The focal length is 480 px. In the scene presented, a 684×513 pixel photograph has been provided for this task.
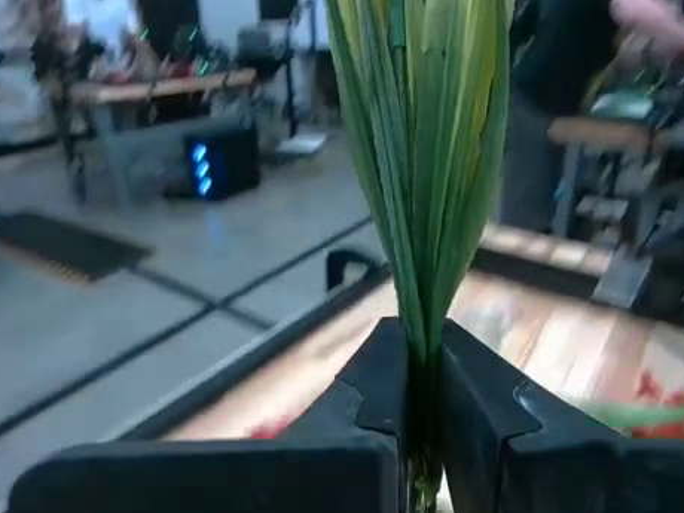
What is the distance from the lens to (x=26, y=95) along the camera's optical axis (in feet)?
13.262

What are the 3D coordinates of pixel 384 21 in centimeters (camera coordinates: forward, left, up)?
(8.6, -0.8, 4.2)

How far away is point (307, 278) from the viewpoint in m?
2.504

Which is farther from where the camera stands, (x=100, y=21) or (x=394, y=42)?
(x=100, y=21)

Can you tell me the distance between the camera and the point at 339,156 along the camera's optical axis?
4.492 meters

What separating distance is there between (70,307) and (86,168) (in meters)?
1.496

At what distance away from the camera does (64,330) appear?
2.168m

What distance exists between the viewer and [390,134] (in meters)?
0.088

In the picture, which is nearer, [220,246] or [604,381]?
[604,381]

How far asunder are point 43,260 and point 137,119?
1080 millimetres

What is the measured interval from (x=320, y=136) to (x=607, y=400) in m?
4.373

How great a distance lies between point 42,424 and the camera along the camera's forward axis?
167.5cm

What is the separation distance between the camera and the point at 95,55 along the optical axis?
3.065 meters

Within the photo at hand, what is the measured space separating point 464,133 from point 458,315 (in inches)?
23.15

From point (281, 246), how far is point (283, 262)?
205 millimetres

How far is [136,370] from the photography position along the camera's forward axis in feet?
6.216

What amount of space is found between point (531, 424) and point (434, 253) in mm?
38

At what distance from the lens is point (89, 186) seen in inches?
138.94

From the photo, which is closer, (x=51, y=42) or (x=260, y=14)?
(x=51, y=42)

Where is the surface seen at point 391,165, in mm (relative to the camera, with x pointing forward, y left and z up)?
(89, -9, 17)

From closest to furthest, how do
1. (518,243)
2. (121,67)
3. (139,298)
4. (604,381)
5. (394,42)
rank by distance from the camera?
(394,42), (604,381), (518,243), (139,298), (121,67)

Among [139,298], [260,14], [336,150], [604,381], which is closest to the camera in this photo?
[604,381]

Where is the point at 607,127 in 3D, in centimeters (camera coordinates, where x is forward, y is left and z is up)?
(170.1, -97.7, 47.6)
